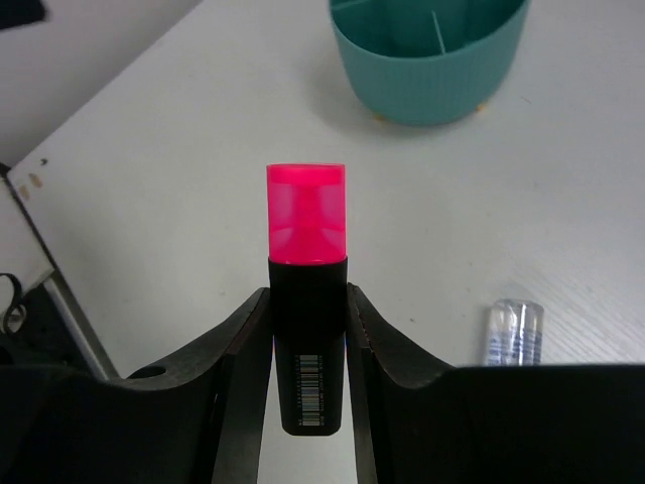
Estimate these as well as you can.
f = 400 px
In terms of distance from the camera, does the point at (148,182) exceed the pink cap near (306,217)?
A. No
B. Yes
B
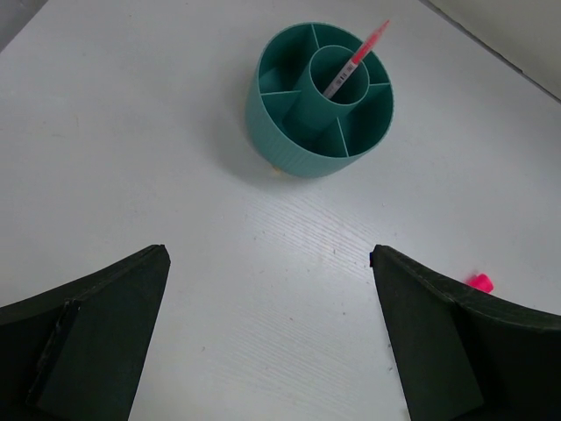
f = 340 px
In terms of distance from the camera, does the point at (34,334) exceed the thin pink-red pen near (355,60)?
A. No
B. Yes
A
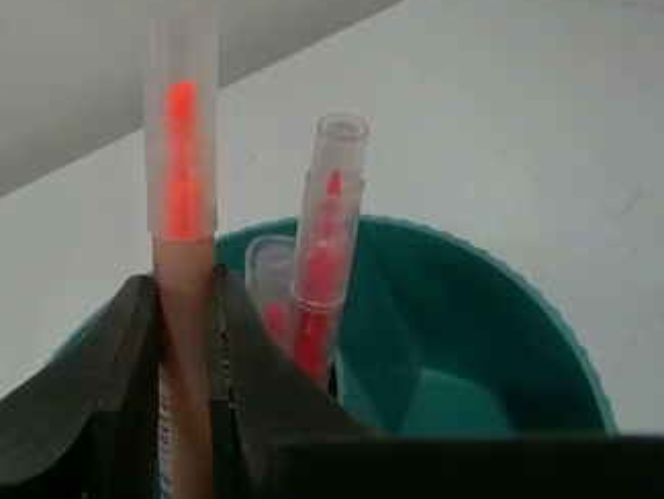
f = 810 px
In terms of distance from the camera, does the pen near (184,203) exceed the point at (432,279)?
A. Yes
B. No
B
